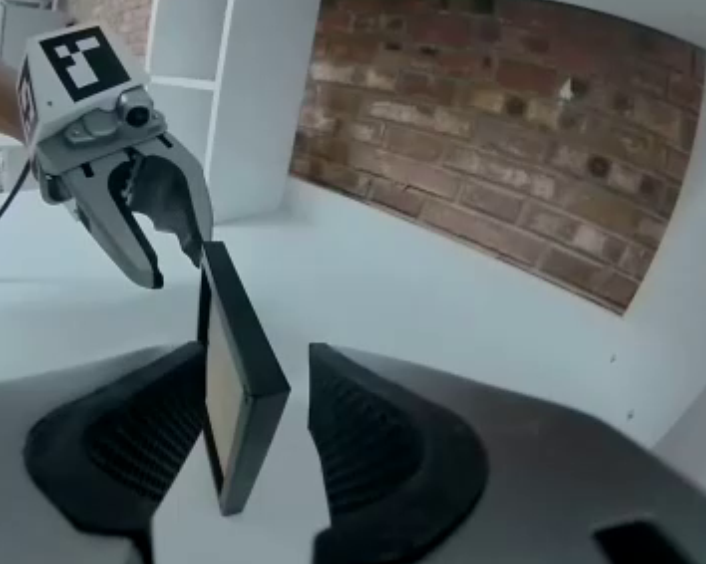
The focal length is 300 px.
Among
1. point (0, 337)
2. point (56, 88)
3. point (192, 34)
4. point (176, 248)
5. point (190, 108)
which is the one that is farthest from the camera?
point (190, 108)

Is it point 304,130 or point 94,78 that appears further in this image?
point 304,130

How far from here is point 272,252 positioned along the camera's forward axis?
0.494 meters

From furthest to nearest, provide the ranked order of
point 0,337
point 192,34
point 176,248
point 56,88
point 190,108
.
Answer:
point 190,108 → point 192,34 → point 176,248 → point 0,337 → point 56,88

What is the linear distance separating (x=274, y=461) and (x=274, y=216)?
48.6 cm

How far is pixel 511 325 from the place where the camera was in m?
0.519

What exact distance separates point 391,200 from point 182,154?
52.0cm

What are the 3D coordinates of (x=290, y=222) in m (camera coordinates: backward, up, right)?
(-0.613, 0.122, -0.127)

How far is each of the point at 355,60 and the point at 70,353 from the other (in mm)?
731

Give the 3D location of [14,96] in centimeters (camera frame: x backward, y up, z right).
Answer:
(-11.7, 14.5, -28.4)

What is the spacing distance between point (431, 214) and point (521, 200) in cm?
17.6

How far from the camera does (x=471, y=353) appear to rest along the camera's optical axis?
16.97 inches

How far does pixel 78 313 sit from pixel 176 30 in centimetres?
63.2

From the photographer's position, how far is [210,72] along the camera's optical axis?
0.567 meters

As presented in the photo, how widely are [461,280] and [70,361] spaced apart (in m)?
0.573

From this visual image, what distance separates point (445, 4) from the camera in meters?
0.451

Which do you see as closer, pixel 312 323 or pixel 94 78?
pixel 94 78

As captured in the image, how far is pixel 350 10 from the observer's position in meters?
0.517

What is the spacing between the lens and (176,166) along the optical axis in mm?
195

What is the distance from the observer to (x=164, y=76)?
17.37 inches

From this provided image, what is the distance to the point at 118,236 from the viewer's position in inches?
5.98

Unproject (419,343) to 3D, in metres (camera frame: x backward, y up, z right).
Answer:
(-0.419, -0.081, 0.087)

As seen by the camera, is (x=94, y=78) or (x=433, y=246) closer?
(x=94, y=78)
